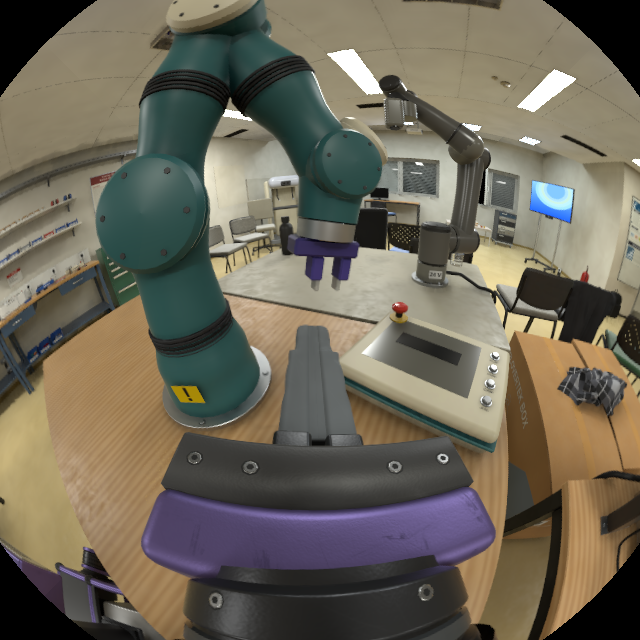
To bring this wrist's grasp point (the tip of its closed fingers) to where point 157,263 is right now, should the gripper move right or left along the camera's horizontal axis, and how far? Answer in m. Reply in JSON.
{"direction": "left", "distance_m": 0.186}

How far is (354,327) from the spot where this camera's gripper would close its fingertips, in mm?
429

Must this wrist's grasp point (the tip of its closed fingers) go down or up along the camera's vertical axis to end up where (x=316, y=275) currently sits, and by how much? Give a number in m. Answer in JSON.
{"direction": "up", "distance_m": 0.089}

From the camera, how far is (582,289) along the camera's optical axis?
2.763 ft

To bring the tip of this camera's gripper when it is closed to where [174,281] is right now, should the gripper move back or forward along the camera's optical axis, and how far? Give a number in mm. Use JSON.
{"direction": "forward", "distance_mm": 100}

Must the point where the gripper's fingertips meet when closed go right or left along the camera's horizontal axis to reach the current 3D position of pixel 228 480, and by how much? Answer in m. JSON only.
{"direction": "left", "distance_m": 0.016}

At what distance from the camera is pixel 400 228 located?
198.2cm

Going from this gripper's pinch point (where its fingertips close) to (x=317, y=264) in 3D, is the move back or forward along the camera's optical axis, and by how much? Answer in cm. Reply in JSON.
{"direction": "forward", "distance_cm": 22.7}

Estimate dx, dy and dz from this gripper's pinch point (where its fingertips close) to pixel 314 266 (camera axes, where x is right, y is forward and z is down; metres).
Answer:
(-0.004, 0.226, -0.103)

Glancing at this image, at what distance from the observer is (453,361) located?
36.8 cm

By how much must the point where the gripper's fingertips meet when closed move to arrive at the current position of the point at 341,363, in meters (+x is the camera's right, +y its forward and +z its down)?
(0.042, 0.227, 0.063)

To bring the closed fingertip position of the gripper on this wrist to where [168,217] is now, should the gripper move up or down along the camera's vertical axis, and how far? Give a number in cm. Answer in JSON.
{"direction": "up", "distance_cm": 12.5}

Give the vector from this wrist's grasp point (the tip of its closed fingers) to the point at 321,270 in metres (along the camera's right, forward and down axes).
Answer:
(0.008, 0.235, -0.098)

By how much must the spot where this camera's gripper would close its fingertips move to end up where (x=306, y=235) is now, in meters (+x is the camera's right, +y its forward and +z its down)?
(-0.016, 0.188, -0.146)

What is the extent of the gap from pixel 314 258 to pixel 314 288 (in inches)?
2.35

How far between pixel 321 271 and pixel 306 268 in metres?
0.03

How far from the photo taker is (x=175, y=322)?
28.7cm

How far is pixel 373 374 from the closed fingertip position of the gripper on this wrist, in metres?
0.23

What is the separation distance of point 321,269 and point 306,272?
3.3cm

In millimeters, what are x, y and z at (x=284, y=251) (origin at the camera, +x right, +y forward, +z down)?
(-184, 1173, -355)
